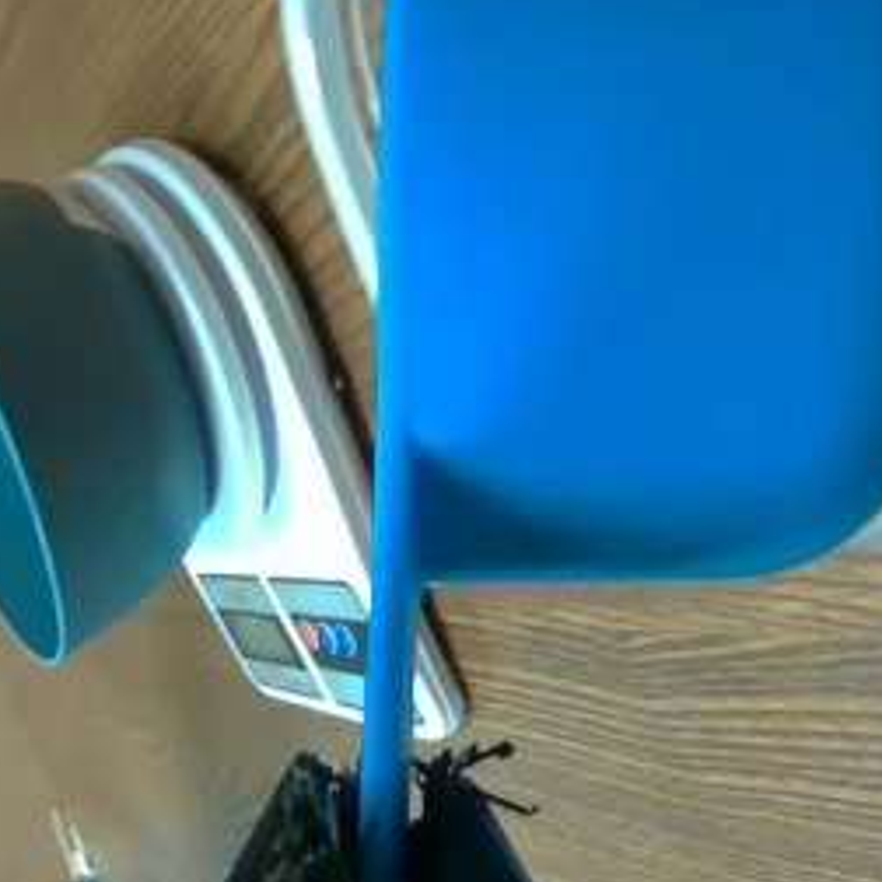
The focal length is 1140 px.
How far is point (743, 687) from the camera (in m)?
0.262
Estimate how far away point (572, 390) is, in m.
0.083
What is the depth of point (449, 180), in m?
0.081
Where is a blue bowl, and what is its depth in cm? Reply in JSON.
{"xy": [19, 327], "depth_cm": 30.9}
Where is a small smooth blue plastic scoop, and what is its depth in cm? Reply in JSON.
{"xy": [694, 78], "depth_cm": 8.3}
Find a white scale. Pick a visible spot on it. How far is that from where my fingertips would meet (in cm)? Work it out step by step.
Where the fingertips would meet: at (407, 828), depth ≈ 9.5 cm
White scale: at (285, 540), depth ≈ 38.4 cm
Forward = object depth − fingertip depth = 38.4 − 9.5 = 28.9 cm
Right of the fingertips ≈ -4.2 cm
Down from the fingertips ≈ 0.9 cm
Total distance = √(forward² + right² + down²) = √(28.9² + (-4.2)² + 0.9²) = 29.2 cm
